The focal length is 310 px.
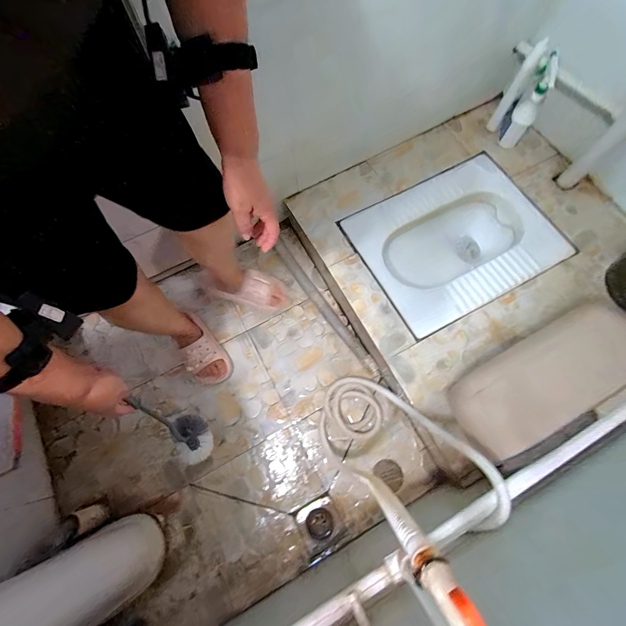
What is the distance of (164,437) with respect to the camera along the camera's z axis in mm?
833

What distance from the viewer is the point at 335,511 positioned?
776 mm

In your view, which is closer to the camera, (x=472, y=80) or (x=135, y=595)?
(x=135, y=595)

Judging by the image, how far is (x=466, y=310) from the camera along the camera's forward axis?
0.82m

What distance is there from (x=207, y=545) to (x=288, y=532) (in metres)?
0.19

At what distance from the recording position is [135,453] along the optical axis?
0.81 meters

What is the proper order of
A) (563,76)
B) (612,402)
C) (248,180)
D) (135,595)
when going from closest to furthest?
(248,180), (612,402), (135,595), (563,76)

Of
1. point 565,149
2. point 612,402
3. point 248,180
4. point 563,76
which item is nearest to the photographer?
point 248,180

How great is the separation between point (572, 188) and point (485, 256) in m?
0.29

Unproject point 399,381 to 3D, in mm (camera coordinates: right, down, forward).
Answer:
(208, 165, 753)

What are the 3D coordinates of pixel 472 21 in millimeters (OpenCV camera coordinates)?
(504, -920, 987)

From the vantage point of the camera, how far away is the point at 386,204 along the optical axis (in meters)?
0.94

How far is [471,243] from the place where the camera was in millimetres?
1029

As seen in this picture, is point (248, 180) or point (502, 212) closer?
point (248, 180)

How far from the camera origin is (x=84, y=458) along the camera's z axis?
2.596 ft

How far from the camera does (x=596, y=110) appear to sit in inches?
31.77

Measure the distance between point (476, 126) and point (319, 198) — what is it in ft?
1.84

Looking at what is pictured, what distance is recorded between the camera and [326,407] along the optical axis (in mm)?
835

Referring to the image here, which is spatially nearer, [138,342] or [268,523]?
[268,523]

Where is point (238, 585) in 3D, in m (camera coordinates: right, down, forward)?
(-0.172, 0.629, 0.723)

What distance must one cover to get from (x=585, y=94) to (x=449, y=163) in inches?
12.80

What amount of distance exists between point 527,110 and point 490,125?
115 mm

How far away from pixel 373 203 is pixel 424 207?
0.15 m
